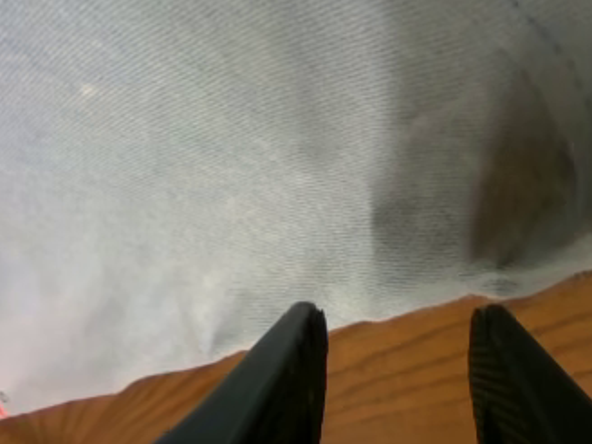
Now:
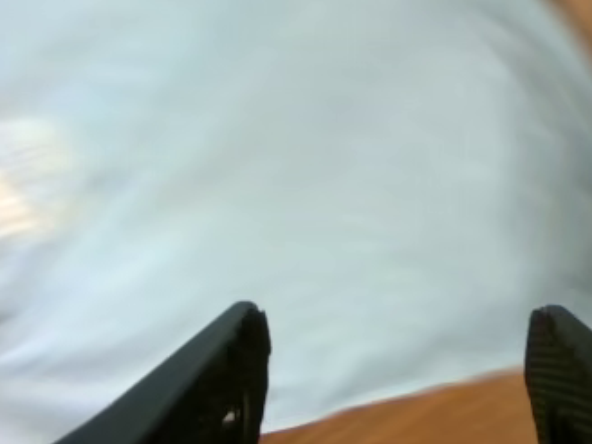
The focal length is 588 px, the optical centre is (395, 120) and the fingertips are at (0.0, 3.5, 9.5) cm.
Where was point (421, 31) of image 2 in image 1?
out of view
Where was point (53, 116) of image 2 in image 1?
out of view
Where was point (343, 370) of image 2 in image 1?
[217, 304]
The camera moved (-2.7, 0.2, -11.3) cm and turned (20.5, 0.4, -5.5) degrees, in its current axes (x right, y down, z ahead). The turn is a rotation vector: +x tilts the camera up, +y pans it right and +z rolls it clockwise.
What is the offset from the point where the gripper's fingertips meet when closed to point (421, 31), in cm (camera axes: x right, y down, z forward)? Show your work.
Same point in image 1: out of view, so can't triangulate
Depth ≈ 19.5 cm
Right of the camera = (x - centre x) * depth / focal length = (421 - 395) * 19.5 / 588 = 0.9 cm
Down from the camera = (y - centre y) * depth / focal length = (31 - 120) * 19.5 / 588 = -3.0 cm
From the fingertips = (right, down, depth) - fingertips = (0.9, -3.0, 19.5) - (0.0, 3.5, 9.5) = (0.9, -6.5, 10.0) cm
If I closed now, would that point be between the fingertips? no
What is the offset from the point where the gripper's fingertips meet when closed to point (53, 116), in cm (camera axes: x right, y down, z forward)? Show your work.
Same point in image 1: out of view, so can't triangulate
Depth ≈ 27.5 cm
Right of the camera = (x - centre x) * depth / focal length = (53 - 395) * 27.5 / 588 = -16.0 cm
Down from the camera = (y - centre y) * depth / focal length = (116 - 120) * 27.5 / 588 = -0.2 cm
From the fingertips = (right, down, depth) - fingertips = (-16.0, -0.2, 27.5) - (0.0, 3.5, 9.5) = (-16.0, -3.7, 18.0) cm
If I closed now, would that point be between the fingertips? no
